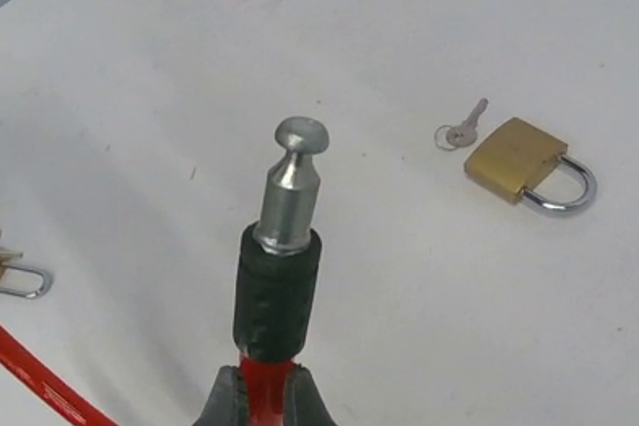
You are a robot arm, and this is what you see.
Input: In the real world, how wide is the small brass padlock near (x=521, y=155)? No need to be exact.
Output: Just about 4 centimeters.
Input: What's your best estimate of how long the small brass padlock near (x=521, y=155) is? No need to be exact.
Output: Probably 7 centimeters.
